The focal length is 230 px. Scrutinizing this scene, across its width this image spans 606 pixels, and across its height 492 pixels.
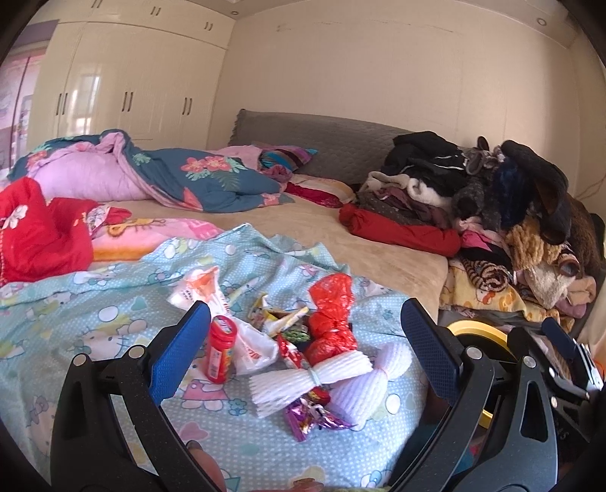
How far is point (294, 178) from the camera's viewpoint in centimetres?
159.9

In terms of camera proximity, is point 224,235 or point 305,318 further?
point 224,235

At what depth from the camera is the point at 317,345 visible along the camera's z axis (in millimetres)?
265

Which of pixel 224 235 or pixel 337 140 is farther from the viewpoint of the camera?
pixel 337 140

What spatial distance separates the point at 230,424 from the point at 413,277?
1.954 feet

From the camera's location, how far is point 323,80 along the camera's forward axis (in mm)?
1762

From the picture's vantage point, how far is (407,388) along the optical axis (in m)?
0.262

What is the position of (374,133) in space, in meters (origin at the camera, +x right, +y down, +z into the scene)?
(0.516, -0.774, 1.501)

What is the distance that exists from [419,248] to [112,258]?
39.18 inches

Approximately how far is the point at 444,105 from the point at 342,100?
0.860m

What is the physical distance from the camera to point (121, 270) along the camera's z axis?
348 millimetres

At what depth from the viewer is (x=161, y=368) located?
62 millimetres

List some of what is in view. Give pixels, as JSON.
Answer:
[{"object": "glossy cream wardrobe doors", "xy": [119, 102]}]

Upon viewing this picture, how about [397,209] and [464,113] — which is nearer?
[397,209]

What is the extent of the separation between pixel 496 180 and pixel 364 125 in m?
1.107

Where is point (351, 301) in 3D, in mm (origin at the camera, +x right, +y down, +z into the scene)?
(73, 91, 337)

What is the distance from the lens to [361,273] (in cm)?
59.9

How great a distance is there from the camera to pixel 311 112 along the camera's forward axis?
1.899m
